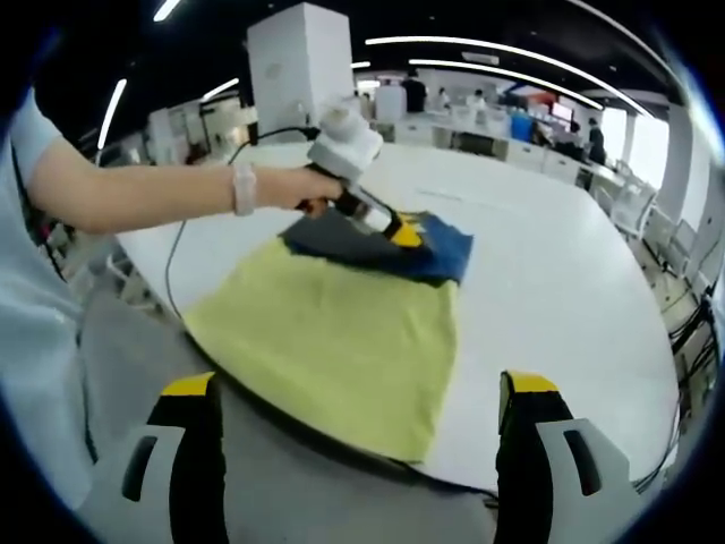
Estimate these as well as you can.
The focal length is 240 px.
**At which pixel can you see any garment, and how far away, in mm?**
(340, 329), 285 millimeters

